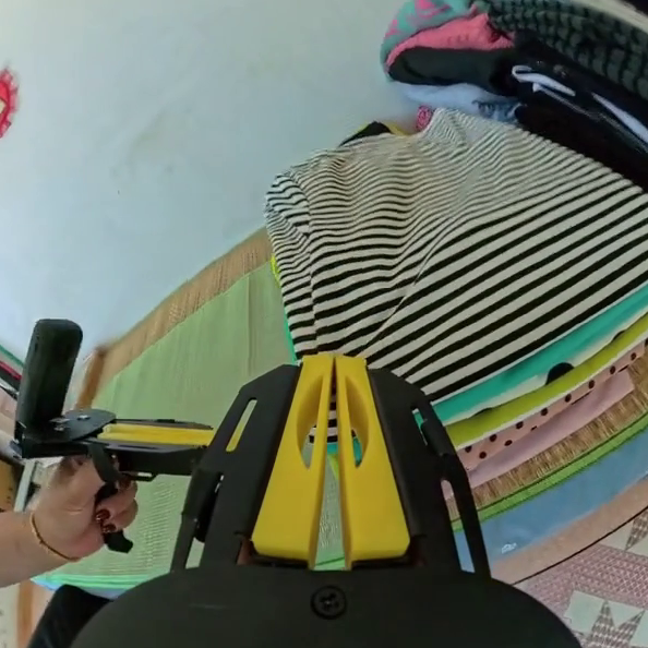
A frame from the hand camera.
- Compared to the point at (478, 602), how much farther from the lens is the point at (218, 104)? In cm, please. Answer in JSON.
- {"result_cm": 89.8}
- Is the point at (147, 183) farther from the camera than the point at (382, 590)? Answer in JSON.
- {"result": true}
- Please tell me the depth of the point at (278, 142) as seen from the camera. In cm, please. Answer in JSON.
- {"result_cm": 109.1}
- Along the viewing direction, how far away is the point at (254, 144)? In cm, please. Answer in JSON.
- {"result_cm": 107.6}
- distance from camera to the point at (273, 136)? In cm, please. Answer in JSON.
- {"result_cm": 107.3}
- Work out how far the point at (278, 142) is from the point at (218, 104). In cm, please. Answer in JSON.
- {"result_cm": 27.5}
